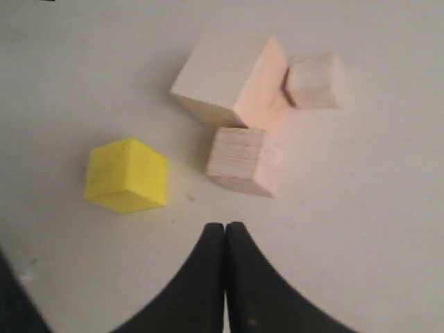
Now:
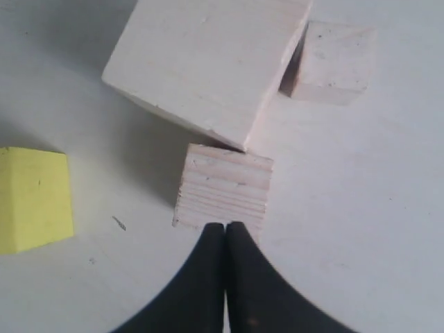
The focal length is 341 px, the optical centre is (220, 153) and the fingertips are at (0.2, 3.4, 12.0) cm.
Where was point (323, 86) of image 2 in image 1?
[302, 89]
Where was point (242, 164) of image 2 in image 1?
[246, 134]
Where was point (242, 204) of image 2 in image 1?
[246, 156]
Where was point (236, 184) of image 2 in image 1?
[243, 146]
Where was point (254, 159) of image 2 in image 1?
[254, 131]
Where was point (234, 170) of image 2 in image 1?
[241, 137]
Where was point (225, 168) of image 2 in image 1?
[237, 138]
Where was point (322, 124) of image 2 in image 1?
[322, 124]
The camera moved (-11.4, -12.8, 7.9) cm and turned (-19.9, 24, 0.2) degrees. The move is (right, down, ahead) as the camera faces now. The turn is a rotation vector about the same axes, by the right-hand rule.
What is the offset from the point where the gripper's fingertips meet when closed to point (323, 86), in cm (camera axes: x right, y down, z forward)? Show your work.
In image 1: (302, 89)
Lens distortion: small
Without the rotation = (302, 89) rotated by (19.9, -24, -0.2) degrees = (156, -48)
Disparity in x = 156 − 323 = -167 px
Pixels from centre = 156 − 220 = -64 px
Depth = (focal length × move right − pixels from centre × move ahead) ÷ disparity = (341 × (-11.4) − (-64) × 7.9) ÷ (-167) = (-3887.4 − (-505.6)) ÷ (-167) = -3381.8 ÷ (-167) = 20.3 cm
Right of the camera = (x − centre x) × depth ÷ focal length = (323 − 220) × 20.3 ÷ 341 = 6.1 cm
Down from the camera = (y − centre y) × depth ÷ focal length = (86 − 153) × 20.3 ÷ 341 = -4.0 cm
From the fingertips = (right, down, depth) − fingertips = (6.1, -4.0, 20.3) − (0.2, 3.4, 12.0) = (5.9, -7.4, 8.3) cm
Would closing now pinch that exact spot? no
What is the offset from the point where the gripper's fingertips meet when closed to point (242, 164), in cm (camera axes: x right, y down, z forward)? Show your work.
In image 1: (246, 134)
Lens distortion: small
Without the rotation = (246, 134) rotated by (19.9, -24, -0.2) degrees = (92, 1)
Disparity in y = 1 − 164 = -163 px
Pixels from centre = 1 − 153 = -152 px
Depth = (focal length × move down − pixels from centre × move ahead) ÷ disparity = (341 × (-12.8) − (-152) × 7.9) ÷ (-163) = (-4364.8 − (-1200.8)) ÷ (-163) = -3164 ÷ (-163) = 19.4 cm
Right of the camera = (x − centre x) × depth ÷ focal length = (242 − 220) × 19.4 ÷ 341 = 1.3 cm
Down from the camera = (y − centre y) × depth ÷ focal length = (164 − 153) × 19.4 ÷ 341 = 0.6 cm
From the fingertips = (right, down, depth) − fingertips = (1.3, 0.6, 19.4) − (0.2, 3.4, 12.0) = (1.1, -2.8, 7.4) cm
Would closing now pinch that exact spot? no
